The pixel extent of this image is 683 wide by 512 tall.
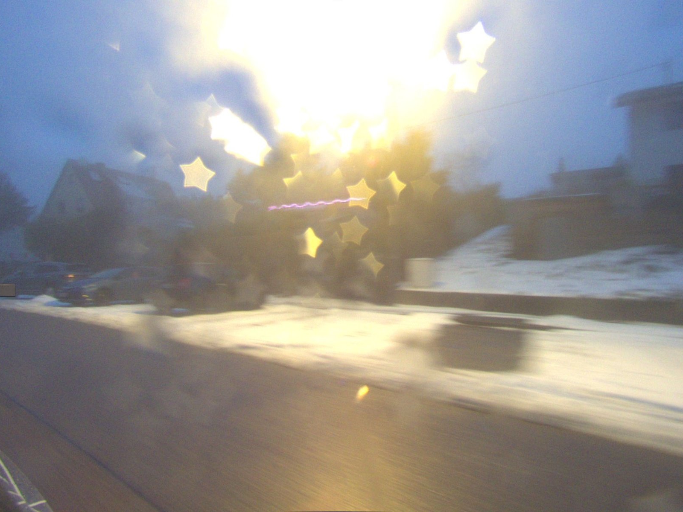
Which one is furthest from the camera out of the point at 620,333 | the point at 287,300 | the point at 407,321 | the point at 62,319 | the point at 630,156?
the point at 630,156

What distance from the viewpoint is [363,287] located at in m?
13.9

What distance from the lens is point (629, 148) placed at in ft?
70.1

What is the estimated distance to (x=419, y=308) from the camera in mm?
12659

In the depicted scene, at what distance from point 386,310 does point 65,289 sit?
11.1 m

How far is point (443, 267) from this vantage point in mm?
15304

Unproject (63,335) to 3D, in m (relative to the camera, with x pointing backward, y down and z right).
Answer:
(-9.02, 1.63, -5.89)

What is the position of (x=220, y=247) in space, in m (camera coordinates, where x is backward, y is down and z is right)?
(-18.42, -0.35, -5.22)

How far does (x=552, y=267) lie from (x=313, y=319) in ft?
24.4

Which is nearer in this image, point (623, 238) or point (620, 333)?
point (620, 333)

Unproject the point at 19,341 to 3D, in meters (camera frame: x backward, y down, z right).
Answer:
(-8.44, 1.66, -6.38)

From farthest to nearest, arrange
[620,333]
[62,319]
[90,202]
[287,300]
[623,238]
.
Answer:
[90,202] → [287,300] → [623,238] → [62,319] → [620,333]

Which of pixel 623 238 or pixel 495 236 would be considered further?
pixel 495 236

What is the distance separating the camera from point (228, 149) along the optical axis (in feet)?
7.03

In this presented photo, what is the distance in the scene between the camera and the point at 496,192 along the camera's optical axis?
24084 mm

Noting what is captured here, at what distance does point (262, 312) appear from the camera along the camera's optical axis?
1337cm

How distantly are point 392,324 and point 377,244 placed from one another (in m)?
3.88

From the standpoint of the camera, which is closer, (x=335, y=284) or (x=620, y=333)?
(x=620, y=333)

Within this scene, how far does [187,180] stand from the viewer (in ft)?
5.99

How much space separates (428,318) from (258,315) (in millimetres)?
4837

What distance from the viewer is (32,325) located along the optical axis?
10910 millimetres

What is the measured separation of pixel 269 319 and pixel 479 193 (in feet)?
56.3

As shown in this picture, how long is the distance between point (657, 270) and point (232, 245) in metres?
14.4
